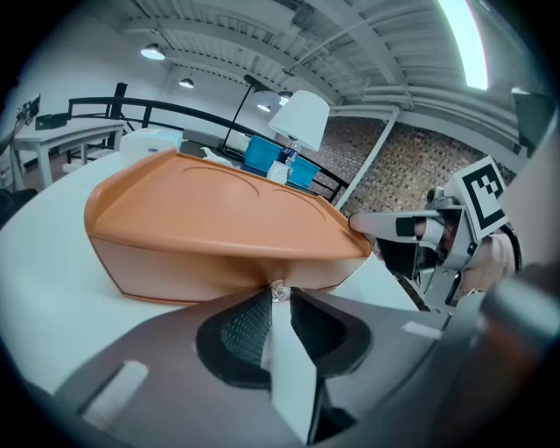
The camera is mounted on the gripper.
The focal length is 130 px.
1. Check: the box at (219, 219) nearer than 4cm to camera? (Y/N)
N
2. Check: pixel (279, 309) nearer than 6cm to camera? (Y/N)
N
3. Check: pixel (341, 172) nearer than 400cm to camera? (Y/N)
Y
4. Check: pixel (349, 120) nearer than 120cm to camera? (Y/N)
N
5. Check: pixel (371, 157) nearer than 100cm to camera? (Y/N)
N
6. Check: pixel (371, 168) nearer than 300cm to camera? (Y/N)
Y
